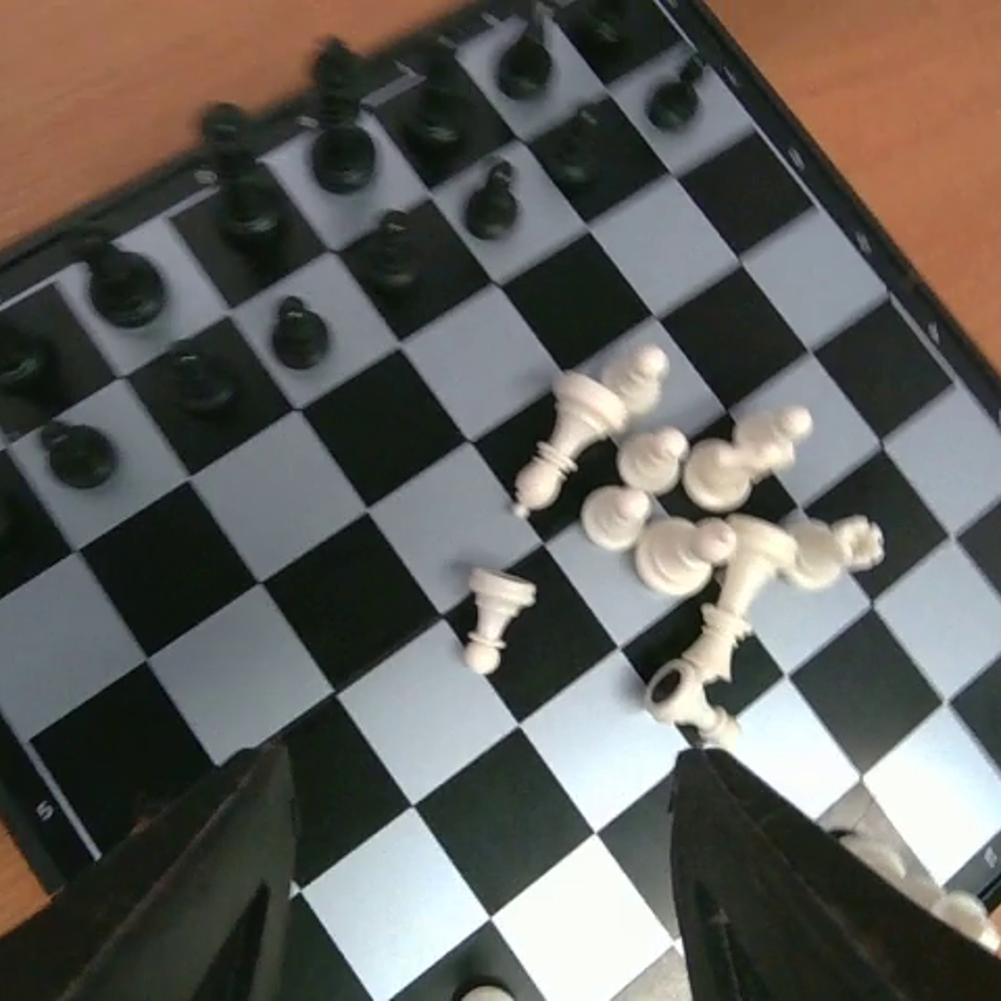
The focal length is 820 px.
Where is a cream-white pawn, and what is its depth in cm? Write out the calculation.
Location: (501, 593)
Opposite edges: (496, 667), (503, 573)
Apparent span = sqrt((503 - 496)^2 + (667 - 573)^2) = 94 px
Real span: about 2.4 cm
Distance = focal length * real span / apparent span = 820 * 2.4 / 94 = 20.9 cm
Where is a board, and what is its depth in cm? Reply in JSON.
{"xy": [261, 582], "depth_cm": 19.8}
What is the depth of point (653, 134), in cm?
23.4
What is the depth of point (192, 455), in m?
0.202
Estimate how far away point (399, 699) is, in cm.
19.7
